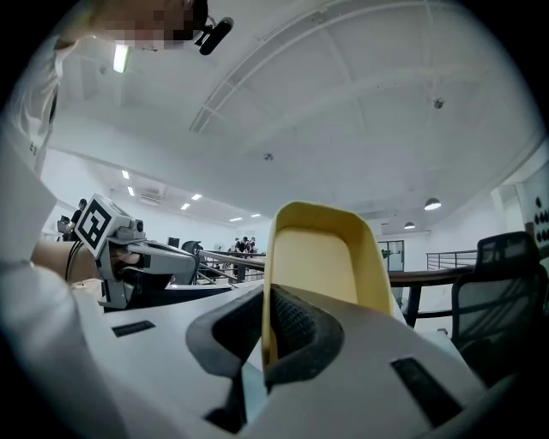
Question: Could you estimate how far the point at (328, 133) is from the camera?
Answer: Roughly 2.36 metres from the viewpoint.

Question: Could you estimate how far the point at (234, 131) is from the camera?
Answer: Roughly 2.37 metres from the viewpoint.

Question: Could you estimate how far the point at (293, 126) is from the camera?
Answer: Roughly 2.31 metres from the viewpoint.

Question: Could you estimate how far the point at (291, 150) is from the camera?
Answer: Roughly 2.93 metres from the viewpoint.

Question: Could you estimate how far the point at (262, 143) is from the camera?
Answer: Roughly 2.74 metres from the viewpoint.

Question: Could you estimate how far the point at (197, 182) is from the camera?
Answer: Roughly 2.37 metres from the viewpoint.

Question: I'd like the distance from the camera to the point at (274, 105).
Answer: Roughly 1.89 metres.

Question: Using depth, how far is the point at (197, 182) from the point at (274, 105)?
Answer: Roughly 2.08 metres.

